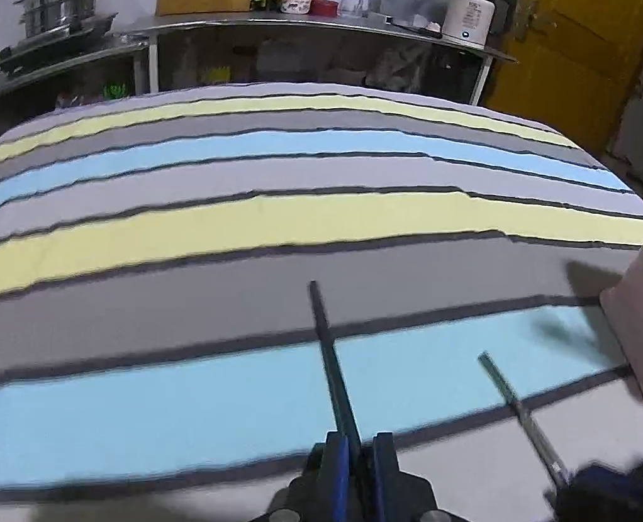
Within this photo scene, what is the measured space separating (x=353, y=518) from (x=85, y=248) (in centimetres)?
18.3

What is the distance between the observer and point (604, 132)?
59.83 inches

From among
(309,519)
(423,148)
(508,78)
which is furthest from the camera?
(508,78)

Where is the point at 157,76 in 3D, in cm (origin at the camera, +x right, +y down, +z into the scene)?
(-44.9, -52.5, 90.9)

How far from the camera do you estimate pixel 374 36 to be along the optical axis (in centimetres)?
126.6

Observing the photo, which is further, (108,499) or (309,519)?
(108,499)

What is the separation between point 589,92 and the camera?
132.5cm

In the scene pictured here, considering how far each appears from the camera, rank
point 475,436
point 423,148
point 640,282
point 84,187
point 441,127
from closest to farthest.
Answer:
point 475,436, point 640,282, point 84,187, point 423,148, point 441,127

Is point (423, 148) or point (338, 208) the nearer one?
point (338, 208)

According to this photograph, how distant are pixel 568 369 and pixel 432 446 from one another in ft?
0.28

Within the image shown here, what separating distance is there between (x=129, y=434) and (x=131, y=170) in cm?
19.2

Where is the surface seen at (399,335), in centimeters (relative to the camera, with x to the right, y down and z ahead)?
(3.3, 3.1, 15.6)

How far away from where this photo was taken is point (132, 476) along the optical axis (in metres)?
0.10

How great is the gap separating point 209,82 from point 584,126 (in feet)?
5.34

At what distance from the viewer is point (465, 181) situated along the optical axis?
10.79 inches

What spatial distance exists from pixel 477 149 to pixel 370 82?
1.19 metres

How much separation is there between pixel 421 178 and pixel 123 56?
98.1cm

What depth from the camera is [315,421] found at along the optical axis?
0.12m

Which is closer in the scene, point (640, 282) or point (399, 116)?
point (640, 282)

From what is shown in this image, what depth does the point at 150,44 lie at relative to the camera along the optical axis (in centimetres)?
82.3

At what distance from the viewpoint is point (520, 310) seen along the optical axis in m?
0.18

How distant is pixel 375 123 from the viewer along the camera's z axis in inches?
13.33

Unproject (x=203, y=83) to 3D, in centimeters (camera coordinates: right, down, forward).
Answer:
(-41.6, -63.8, 121.4)
